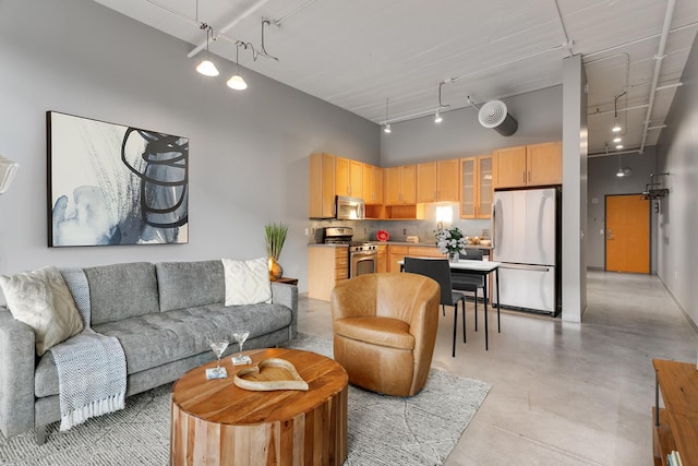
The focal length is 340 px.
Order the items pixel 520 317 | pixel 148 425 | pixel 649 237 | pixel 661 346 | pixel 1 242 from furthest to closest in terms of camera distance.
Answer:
pixel 649 237
pixel 520 317
pixel 661 346
pixel 1 242
pixel 148 425

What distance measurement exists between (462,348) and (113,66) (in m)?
4.59

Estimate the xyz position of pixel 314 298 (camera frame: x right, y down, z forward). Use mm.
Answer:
(-575, 1095, 5695)

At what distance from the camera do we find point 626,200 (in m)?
9.29

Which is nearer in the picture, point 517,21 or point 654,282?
point 517,21

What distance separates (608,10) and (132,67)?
16.2 feet

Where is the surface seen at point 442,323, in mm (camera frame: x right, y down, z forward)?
(1165, 1131, 4254)

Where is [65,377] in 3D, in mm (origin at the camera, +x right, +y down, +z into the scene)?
(-1567, 797, 1885)

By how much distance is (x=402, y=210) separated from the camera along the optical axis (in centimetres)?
707

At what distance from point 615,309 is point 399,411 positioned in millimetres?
4628

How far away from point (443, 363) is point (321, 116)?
4.61 metres

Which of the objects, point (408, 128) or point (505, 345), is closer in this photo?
point (505, 345)

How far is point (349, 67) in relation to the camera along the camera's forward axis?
481 cm

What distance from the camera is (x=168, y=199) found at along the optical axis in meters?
3.97

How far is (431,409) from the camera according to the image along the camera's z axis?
7.32ft

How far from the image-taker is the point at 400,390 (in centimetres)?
234

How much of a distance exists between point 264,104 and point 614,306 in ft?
20.3

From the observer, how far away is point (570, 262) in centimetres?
436

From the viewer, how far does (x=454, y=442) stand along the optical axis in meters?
1.89

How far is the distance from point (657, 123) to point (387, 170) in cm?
578

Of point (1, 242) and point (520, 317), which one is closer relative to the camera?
point (1, 242)

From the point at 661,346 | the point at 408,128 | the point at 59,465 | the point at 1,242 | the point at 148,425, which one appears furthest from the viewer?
the point at 408,128

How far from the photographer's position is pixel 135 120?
12.1ft
